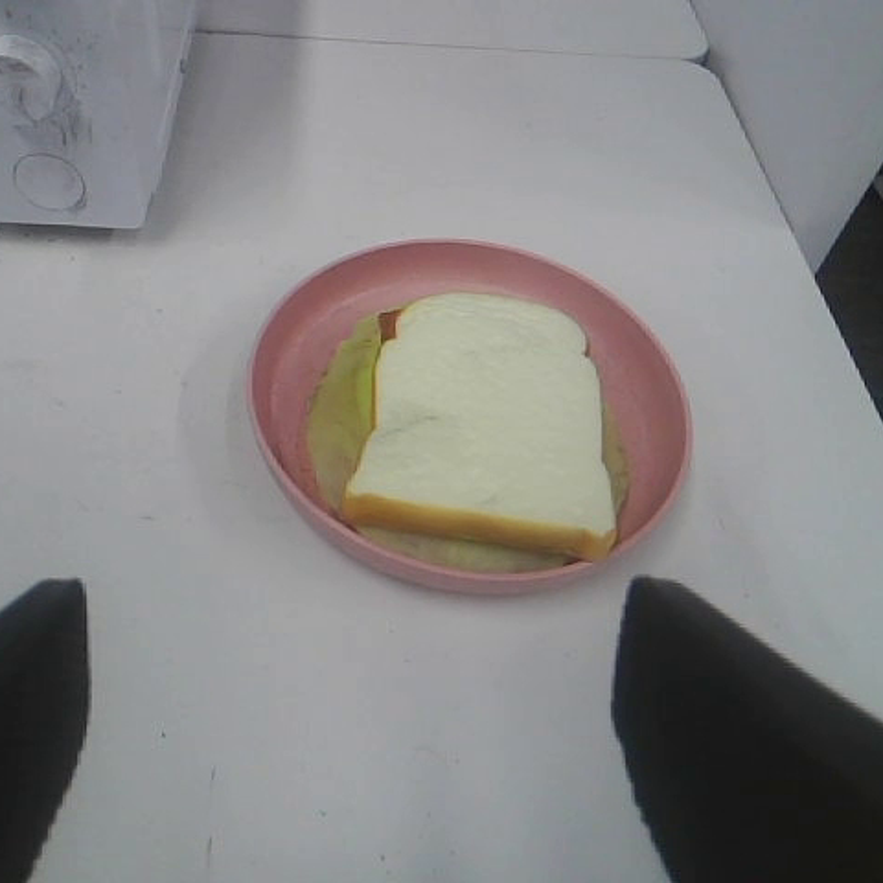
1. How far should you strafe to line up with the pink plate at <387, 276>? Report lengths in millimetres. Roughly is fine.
right by 25
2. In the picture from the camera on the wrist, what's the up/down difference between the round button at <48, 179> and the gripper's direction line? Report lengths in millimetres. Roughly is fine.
up by 10
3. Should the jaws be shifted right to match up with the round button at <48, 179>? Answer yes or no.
no
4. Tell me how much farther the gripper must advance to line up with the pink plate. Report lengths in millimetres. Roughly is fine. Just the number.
387
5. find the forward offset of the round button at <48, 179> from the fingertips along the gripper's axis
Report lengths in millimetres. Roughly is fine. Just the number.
400
